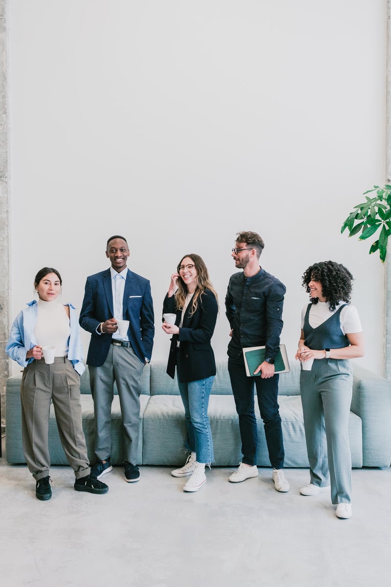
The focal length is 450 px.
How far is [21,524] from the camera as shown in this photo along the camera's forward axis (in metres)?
2.49

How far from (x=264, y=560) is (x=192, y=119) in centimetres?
351

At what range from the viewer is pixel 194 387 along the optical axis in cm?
295

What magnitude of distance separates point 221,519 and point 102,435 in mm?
1022

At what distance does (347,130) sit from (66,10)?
2824mm

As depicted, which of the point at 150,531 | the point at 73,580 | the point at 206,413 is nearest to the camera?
the point at 73,580

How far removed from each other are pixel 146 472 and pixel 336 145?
3.25 m

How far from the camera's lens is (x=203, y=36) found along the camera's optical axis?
13.4 ft

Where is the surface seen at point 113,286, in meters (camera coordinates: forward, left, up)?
(3.13, 0.58, 0.05)

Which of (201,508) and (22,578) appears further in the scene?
(201,508)

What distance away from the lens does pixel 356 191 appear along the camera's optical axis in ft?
13.5

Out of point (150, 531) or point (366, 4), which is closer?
point (150, 531)

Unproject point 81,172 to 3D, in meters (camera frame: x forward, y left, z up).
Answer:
(4.15, 1.06, 1.13)

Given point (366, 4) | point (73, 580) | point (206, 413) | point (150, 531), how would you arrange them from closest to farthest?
1. point (73, 580)
2. point (150, 531)
3. point (206, 413)
4. point (366, 4)

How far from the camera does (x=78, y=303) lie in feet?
14.0

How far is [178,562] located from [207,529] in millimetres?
336

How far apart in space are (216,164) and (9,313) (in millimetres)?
2383

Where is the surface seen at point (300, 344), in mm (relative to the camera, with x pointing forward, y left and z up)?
(2830, -666, -321)

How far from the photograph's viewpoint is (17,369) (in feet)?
14.0

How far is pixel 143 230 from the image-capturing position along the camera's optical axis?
13.6 ft

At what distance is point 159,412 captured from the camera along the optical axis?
11.0 feet

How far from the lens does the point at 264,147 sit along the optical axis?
4105mm

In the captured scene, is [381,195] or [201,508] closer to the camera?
[201,508]
